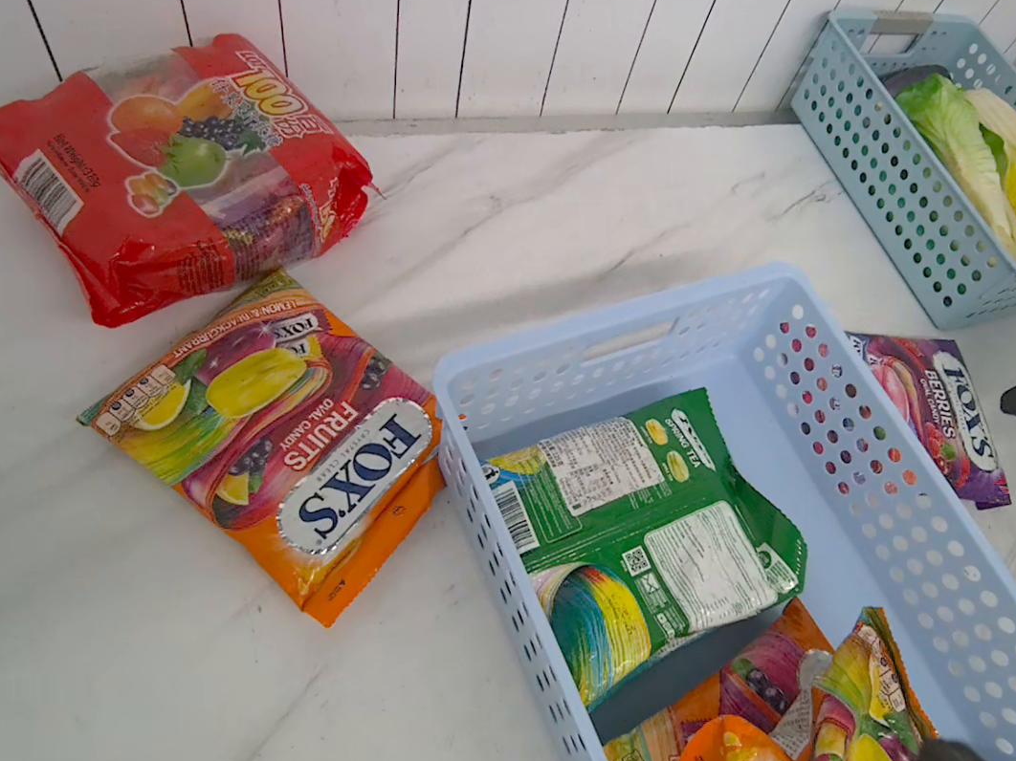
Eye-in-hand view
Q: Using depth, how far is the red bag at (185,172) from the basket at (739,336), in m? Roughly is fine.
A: 0.35
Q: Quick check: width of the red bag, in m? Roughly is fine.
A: 0.15
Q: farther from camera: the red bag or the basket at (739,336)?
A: basket
